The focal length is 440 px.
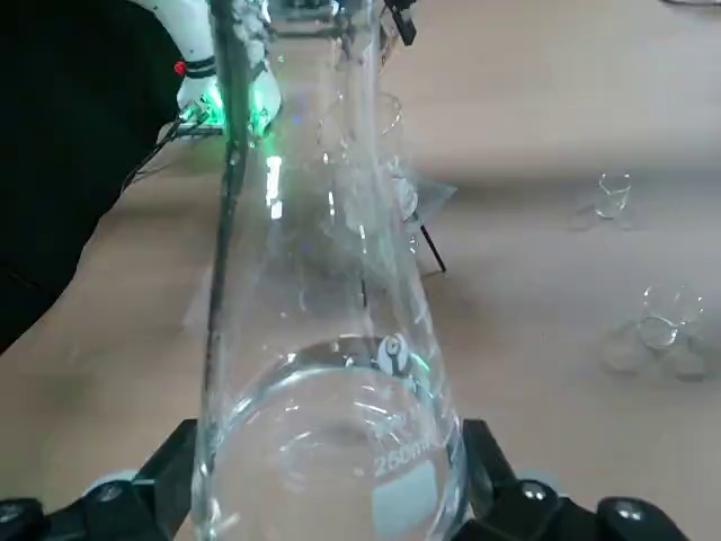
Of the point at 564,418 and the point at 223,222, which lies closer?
the point at 564,418

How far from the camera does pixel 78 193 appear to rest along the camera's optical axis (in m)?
0.865

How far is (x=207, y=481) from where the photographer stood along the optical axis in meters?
0.136

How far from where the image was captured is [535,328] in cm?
51.2

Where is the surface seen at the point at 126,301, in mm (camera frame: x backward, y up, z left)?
(-731, -49, 396)

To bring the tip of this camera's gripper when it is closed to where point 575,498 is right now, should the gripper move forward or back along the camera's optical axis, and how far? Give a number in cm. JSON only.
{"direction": "forward", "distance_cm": 24.4}

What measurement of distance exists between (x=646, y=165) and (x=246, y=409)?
0.663 m

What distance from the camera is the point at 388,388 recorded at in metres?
0.215

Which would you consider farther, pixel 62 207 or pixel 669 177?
pixel 62 207

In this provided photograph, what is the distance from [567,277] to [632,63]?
492mm

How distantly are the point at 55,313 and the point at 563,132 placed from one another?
920mm

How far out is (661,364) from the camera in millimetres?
451

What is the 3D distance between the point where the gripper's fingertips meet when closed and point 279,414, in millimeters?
38

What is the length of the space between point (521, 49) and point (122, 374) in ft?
3.107

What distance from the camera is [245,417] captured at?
0.174m

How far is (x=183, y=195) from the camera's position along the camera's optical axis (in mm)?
884

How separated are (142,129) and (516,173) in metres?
0.843

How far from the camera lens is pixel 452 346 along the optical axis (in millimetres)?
526

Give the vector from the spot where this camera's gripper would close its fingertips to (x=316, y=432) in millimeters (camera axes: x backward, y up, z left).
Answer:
(-10, -6, 9)

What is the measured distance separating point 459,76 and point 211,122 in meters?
0.556

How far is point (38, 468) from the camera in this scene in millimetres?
576

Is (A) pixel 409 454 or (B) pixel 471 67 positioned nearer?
(A) pixel 409 454

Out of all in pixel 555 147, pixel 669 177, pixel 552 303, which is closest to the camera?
pixel 552 303

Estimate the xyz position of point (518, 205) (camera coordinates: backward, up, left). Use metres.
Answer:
(-0.635, 0.097, -0.229)

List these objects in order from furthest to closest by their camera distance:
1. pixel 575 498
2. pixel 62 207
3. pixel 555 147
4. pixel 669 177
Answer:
pixel 62 207 → pixel 555 147 → pixel 669 177 → pixel 575 498

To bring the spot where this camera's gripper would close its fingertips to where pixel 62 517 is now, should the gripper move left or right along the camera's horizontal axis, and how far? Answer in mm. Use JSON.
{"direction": "left", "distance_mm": 60}

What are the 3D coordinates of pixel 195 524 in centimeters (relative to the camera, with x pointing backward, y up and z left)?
(-12.8, -7.5, 4.9)
